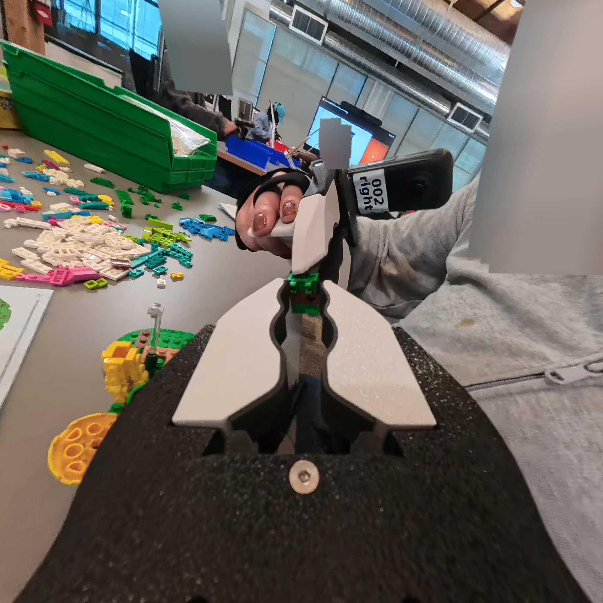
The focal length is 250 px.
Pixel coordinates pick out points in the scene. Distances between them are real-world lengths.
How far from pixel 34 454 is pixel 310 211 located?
0.641 feet

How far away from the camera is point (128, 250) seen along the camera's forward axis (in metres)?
0.297

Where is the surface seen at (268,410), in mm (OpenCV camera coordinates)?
(-9, 30, 70)

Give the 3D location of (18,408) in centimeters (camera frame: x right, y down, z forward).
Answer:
(-15.9, 6.0, 14.2)

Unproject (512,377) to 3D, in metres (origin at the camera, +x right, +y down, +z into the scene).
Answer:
(0.148, 0.054, 0.178)

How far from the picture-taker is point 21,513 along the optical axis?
4.43 inches

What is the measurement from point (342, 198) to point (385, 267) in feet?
0.690

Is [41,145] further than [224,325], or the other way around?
[41,145]

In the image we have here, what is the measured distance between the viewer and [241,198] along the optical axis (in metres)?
0.251

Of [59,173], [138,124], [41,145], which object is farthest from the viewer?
[41,145]

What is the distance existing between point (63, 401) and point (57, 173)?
0.418 meters

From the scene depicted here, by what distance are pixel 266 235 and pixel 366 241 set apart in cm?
24.5

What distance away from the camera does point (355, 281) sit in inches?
15.67

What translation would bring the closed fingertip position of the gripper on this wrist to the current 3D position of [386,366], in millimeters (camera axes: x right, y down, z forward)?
(26, 30, -65)

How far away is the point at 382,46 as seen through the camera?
4.079 meters

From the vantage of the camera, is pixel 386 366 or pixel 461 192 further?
pixel 461 192

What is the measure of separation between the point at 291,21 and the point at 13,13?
4.509 metres

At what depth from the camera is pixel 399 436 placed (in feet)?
0.199

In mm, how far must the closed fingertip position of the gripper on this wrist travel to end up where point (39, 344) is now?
189

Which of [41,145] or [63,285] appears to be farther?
[41,145]

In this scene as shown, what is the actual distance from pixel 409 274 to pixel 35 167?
58.8cm

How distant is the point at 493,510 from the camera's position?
4.9 cm

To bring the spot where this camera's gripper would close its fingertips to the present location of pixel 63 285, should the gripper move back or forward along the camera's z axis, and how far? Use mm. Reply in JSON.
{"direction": "forward", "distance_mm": 80}

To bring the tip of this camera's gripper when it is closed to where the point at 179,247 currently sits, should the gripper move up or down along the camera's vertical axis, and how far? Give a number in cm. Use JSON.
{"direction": "up", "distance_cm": 6.4}

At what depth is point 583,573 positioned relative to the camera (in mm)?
117

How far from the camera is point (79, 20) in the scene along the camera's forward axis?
374.3 cm

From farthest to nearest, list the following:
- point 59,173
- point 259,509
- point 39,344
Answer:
point 59,173 → point 39,344 → point 259,509
